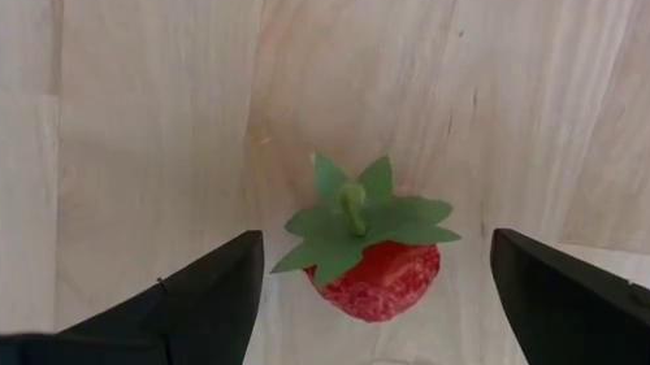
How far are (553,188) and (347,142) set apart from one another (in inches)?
2.41

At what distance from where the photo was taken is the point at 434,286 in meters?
0.126

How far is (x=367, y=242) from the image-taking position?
97 millimetres

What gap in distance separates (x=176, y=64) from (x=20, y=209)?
0.058 metres

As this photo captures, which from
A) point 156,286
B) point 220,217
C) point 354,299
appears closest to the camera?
point 156,286

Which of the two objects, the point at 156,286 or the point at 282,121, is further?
the point at 282,121

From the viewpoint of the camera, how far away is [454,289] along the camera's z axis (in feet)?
0.415

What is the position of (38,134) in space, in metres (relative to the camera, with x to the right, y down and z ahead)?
(-0.074, -0.012, 0.109)

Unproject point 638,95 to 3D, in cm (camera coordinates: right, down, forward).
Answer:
(8.7, -2.4, 11.3)

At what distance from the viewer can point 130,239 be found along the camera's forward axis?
11.7 centimetres

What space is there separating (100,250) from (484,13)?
12.1cm

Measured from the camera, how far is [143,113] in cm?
10.9

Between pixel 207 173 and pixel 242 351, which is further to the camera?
pixel 207 173

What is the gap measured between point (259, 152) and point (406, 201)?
4.2 centimetres

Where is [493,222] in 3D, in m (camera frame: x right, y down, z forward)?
(0.049, 0.012, 0.121)

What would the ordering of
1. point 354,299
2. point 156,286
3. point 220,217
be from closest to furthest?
point 156,286, point 354,299, point 220,217

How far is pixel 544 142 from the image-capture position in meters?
0.115

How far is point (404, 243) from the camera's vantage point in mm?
96

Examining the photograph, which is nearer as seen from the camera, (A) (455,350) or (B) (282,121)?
(B) (282,121)

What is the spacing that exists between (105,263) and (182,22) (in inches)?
2.70

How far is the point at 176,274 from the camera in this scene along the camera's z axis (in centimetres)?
7.9

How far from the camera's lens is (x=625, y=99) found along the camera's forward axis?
11.3 cm

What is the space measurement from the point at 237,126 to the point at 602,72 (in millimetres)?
100
